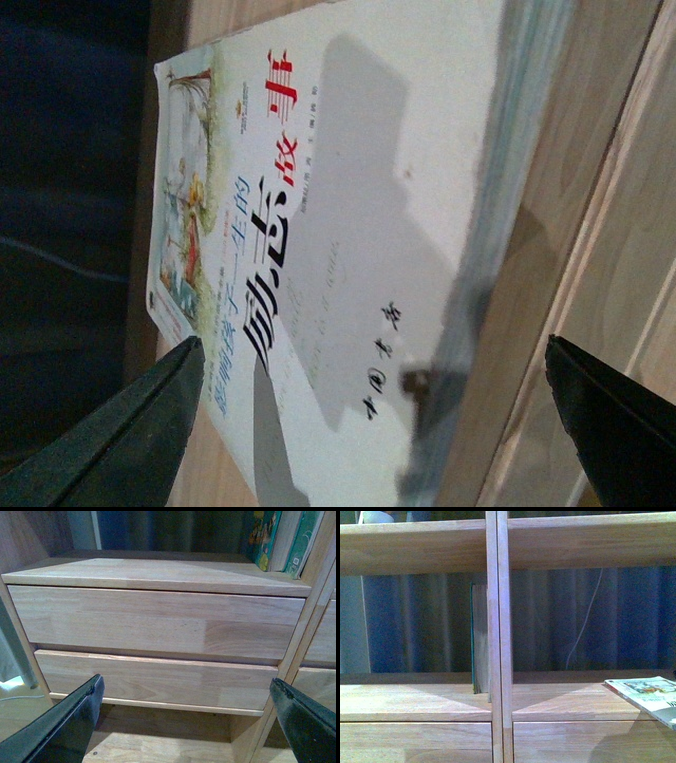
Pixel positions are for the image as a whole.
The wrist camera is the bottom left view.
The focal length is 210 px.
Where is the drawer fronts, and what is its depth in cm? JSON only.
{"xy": [152, 623], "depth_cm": 40.6}
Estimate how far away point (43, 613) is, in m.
0.421
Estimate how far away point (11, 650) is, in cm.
91.6
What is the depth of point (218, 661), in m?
0.456
